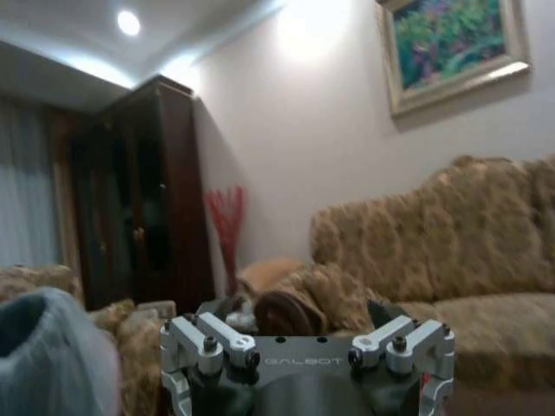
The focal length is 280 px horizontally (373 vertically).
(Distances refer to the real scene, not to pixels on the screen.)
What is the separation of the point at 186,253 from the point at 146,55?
5.708 feet

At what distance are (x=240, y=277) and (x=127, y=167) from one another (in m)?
1.516

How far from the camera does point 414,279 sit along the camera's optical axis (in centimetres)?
166.3

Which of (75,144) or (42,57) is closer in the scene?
(42,57)

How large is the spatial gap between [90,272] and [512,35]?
394.3cm

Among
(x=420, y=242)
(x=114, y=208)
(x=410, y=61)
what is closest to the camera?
(x=420, y=242)

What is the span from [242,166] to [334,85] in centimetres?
98.8

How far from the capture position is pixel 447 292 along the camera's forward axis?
157.2 centimetres

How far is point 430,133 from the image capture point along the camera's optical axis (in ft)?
6.396

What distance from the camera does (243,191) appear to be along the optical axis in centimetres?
264.9

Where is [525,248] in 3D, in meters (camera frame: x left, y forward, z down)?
(-1.271, 1.442, 0.134)

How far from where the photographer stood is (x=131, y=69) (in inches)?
123.08

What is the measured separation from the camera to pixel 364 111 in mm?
2145

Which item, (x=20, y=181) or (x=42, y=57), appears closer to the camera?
(x=42, y=57)

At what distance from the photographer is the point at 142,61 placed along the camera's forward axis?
3127 millimetres

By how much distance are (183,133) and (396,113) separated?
1891 mm

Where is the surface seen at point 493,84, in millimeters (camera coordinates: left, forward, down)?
(-1368, 1785, -620)

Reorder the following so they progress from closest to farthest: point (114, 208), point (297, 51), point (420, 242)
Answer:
point (420, 242) < point (297, 51) < point (114, 208)

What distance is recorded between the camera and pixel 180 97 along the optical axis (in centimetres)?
272.1

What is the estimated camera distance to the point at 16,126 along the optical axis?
290.2 cm

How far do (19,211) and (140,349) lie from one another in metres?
2.727

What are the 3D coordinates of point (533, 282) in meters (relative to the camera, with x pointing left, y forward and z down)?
(-1.273, 1.400, 0.260)

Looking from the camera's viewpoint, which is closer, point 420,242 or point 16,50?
point 420,242
